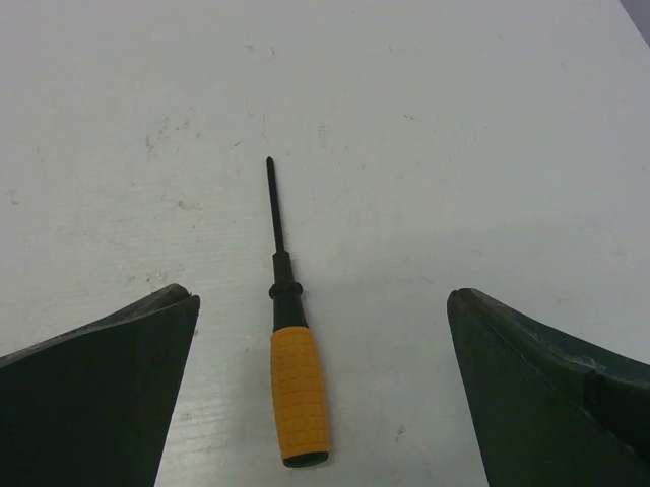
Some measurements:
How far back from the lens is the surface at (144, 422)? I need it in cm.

11.2 centimetres

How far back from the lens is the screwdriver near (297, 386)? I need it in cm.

18.1 centimetres

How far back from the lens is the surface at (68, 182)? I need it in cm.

25.1 centimetres

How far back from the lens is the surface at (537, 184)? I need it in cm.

24.9 centimetres

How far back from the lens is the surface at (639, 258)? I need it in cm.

22.8 centimetres

